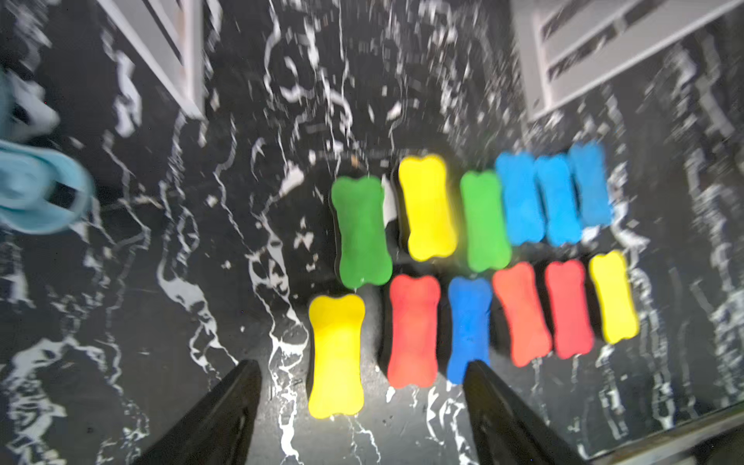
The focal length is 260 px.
**Question:** From where this photo was taken, how far away is the red eraser at pixel column 414, row 294?
**Answer:** 0.185 m

**Question:** Project the fingertip-to-blue eraser at pixel column 469, row 293 vector onto the approach axis: how long is it?
**Answer:** 0.089 m

**Question:** What forward distance along the gripper's pointing direction separates the fingertips from the yellow eraser at pixel column 337, row 315?
**Answer:** 0.066 m

**Question:** Tell me the sideways distance I'd have to cover to line up with the blue eraser at pixel column 469, row 293.
**Answer:** Right 0.078 m

**Question:** Check: the yellow eraser at pixel column 337, row 315 lies to the left of the end effector?
**Answer:** Yes

